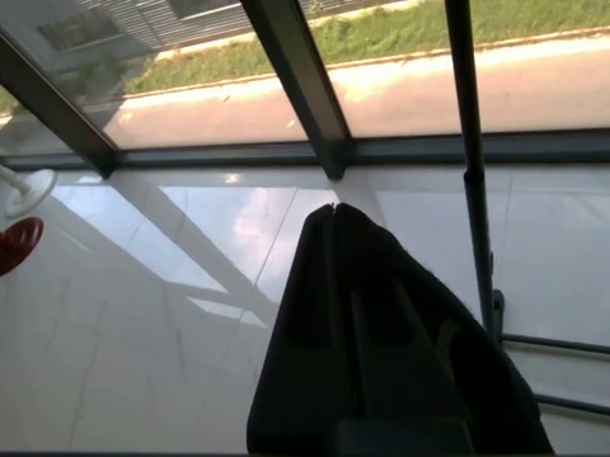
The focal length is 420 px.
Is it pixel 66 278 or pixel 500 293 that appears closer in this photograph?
pixel 500 293

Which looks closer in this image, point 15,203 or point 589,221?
point 589,221

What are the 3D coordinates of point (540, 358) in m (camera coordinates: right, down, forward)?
(0.509, 0.281, 0.900)

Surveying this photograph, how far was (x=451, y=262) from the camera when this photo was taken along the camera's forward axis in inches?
42.25

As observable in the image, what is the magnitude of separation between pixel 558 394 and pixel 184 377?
2.969ft

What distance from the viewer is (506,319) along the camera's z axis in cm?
96.8

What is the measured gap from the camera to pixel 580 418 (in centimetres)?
82.6

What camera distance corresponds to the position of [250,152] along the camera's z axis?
58.79 inches

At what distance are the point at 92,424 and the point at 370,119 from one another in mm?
1231

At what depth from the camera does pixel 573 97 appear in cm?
113.3

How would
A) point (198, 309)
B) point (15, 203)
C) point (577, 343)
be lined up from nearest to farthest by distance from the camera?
point (577, 343), point (198, 309), point (15, 203)

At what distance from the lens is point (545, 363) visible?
2.930 ft

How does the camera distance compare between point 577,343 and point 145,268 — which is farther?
point 145,268

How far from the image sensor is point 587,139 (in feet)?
3.640

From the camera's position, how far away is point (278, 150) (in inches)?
57.34

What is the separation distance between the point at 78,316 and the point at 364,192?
1057 mm

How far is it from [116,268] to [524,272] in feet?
4.208

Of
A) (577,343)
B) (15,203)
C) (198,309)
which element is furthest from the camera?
(15,203)

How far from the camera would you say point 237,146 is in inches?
60.81

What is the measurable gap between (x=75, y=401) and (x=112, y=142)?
1048 millimetres

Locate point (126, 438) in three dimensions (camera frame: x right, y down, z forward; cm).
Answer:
(-48.5, 57.2, 111.5)

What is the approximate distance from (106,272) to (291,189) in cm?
73.3

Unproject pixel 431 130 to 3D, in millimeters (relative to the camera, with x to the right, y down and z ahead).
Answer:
(387, -302, 1279)
